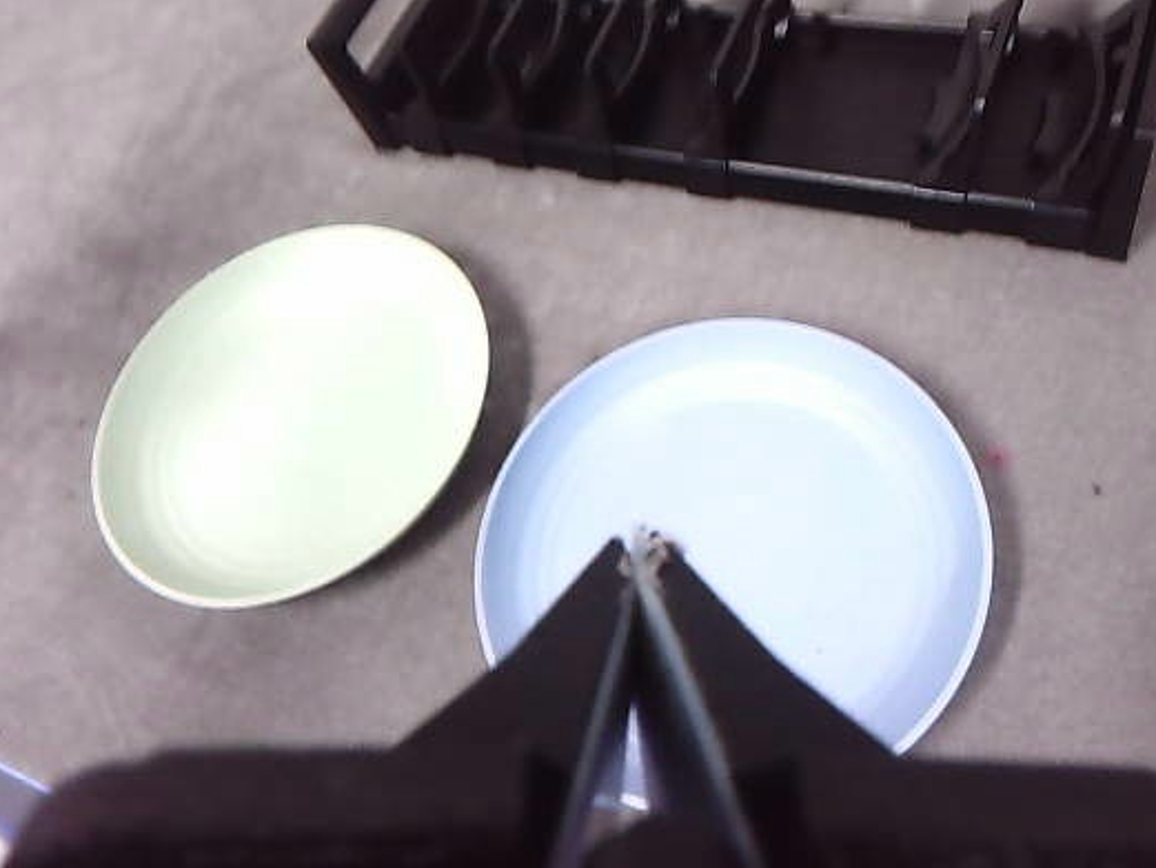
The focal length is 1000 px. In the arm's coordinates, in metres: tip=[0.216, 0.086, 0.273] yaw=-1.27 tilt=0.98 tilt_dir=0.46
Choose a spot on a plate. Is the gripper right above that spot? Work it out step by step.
Plate: at (287, 420)
Where the gripper would land: (804, 855)
Gap right in the image ~ -0.239 m
Gap up in the image ~ 0.199 m
Image right, in the arm's axes = (cos(yaw), sin(yaw)) = (cos(-1.27), sin(-1.27)) = (0.296, -0.955)
Image up, in the arm's axes = (-sin(yaw), cos(yaw)) = (0.955, 0.296)
Move = gap right * image right + gap up * image up = -0.239 * (0.296, -0.955) + 0.199 * (0.955, 0.296) = (0.119, 0.287) m
New position = tip + move = (0.216, 0.086) + (0.119, 0.287) = (0.335, 0.373) m
Length of the move = sqrt(0.119**2 + 0.287**2) = 0.311 m
Lined up (within 0.02 m)? 0.311 >= 0.02, so no
